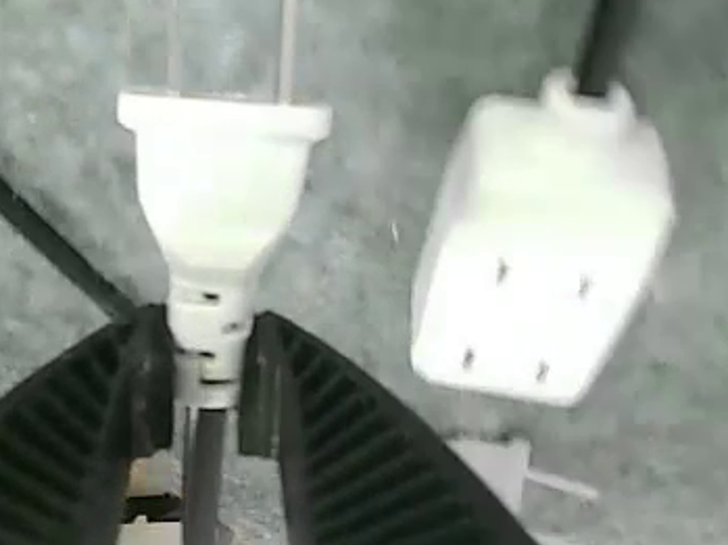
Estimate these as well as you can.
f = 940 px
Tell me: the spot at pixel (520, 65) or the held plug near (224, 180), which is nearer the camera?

The held plug near (224, 180).

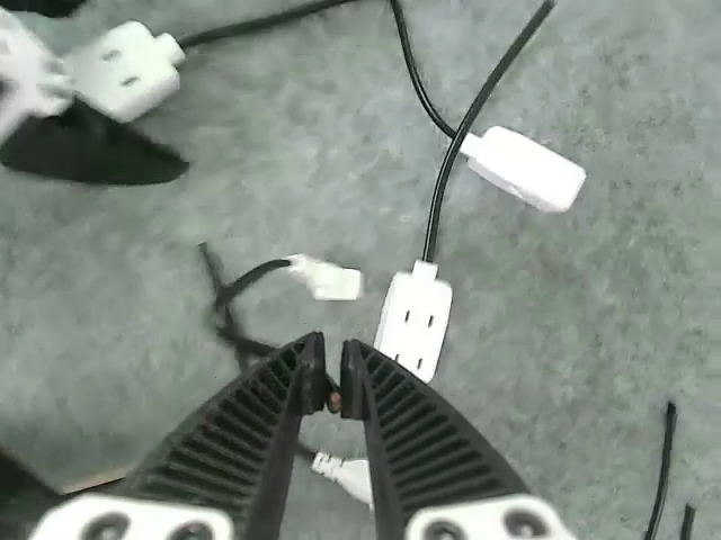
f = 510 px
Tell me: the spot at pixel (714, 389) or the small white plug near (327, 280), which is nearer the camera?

The small white plug near (327, 280).

